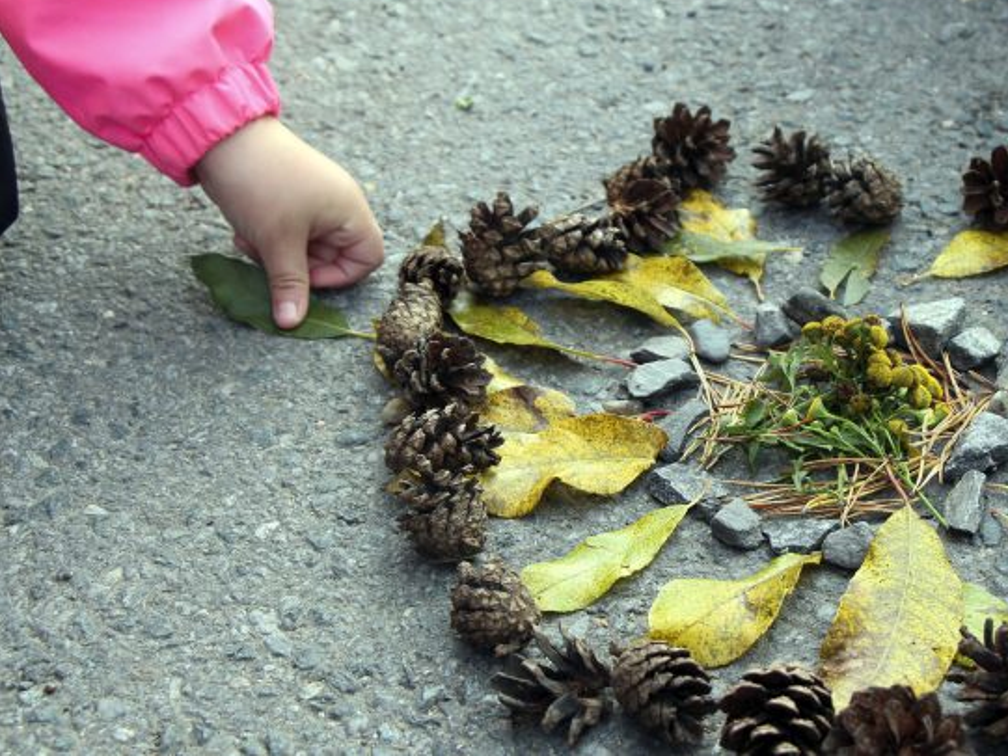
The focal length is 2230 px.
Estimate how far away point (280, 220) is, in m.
0.915
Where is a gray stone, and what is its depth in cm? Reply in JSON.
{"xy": [986, 445], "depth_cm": 86.0}
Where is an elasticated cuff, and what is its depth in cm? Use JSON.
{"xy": [209, 120], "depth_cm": 90.5}
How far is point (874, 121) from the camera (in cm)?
106.2
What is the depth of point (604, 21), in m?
1.142
